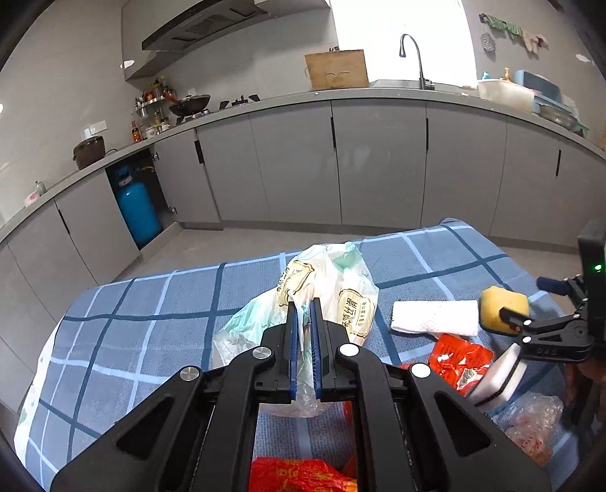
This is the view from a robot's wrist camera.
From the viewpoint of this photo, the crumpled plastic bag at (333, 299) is 14.7 centimeters away.
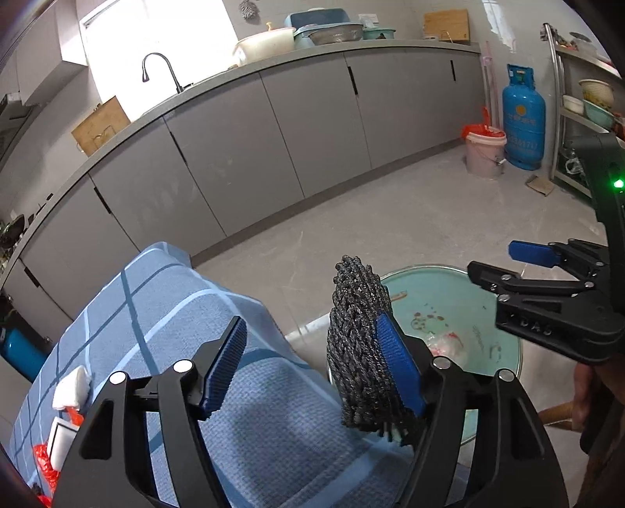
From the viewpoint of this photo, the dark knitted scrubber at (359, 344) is 13.1 centimeters away.
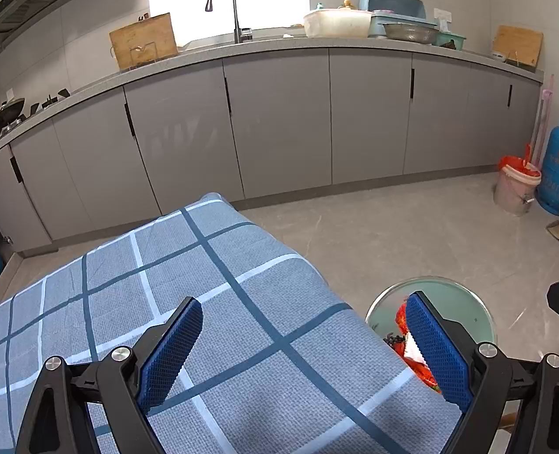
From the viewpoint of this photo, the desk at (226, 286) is 32.2 centimeters away.
